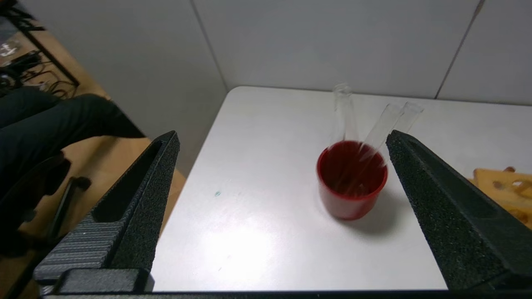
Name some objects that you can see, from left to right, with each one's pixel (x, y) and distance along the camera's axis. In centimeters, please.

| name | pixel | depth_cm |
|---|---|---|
| black office chair | [17, 206] | 82.8 |
| red plastic cup | [349, 187] | 37.8 |

